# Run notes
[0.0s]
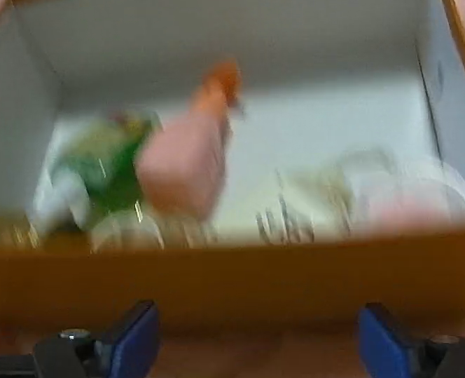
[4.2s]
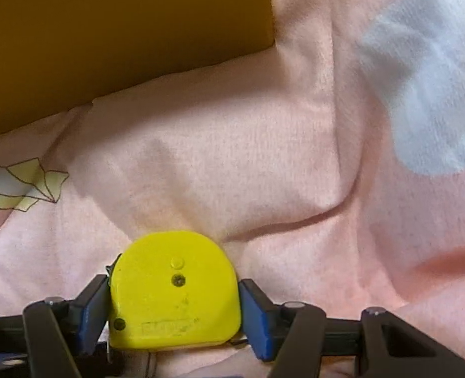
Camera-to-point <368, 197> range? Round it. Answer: approximately 15 cm
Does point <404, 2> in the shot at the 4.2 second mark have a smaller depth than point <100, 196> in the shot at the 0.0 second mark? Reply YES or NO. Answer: YES
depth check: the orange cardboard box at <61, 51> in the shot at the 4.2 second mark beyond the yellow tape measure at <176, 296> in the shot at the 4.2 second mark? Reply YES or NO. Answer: YES
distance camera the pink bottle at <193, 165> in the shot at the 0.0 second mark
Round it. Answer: approximately 32 cm
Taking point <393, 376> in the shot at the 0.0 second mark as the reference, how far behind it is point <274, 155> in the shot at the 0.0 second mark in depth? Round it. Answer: approximately 26 cm
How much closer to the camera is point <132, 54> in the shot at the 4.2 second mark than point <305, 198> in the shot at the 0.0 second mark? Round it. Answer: 13 cm
